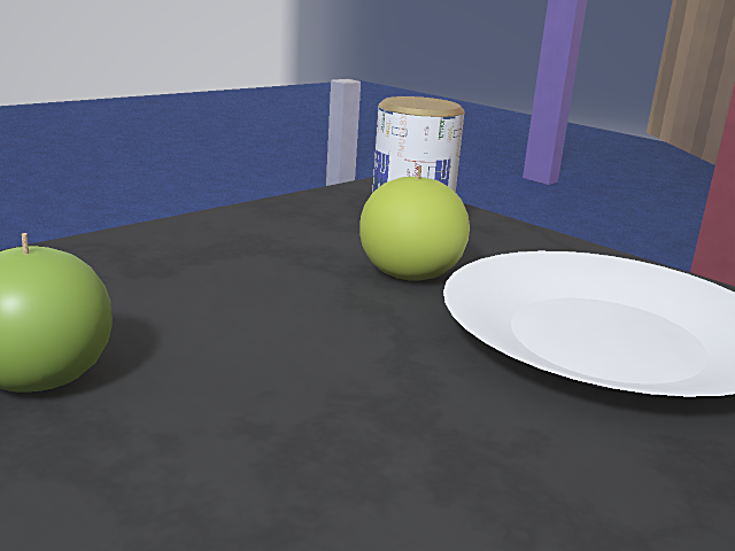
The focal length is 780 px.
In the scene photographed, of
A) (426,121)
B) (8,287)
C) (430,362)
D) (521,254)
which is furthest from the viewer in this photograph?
(426,121)

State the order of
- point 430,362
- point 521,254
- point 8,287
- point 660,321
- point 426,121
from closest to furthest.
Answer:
point 8,287 < point 430,362 < point 660,321 < point 521,254 < point 426,121

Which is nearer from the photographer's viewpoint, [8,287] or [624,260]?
[8,287]

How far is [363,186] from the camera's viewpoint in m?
0.820

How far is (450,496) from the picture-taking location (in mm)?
345

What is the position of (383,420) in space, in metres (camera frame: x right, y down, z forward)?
(0.008, 0.075, 0.399)

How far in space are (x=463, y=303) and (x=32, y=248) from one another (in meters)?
0.257

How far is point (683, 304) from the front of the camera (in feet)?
1.780

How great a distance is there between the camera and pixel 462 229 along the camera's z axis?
55.3 centimetres

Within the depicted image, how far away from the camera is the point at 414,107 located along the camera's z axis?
2.112 ft

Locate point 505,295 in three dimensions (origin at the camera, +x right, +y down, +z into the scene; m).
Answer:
(0.097, 0.014, 0.542)

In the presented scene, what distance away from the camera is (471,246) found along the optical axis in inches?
26.11

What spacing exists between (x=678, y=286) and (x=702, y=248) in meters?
1.777

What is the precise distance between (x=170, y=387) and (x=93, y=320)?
2.22 inches

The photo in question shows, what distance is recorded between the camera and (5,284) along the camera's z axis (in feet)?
1.206

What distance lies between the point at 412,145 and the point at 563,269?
0.536ft

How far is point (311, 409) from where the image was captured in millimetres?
404

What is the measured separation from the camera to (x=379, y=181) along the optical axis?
67.4cm

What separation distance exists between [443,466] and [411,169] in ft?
1.109

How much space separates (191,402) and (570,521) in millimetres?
196

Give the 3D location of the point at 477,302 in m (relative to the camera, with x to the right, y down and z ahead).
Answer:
(0.073, 0.018, 0.515)

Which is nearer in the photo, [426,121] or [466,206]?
[426,121]
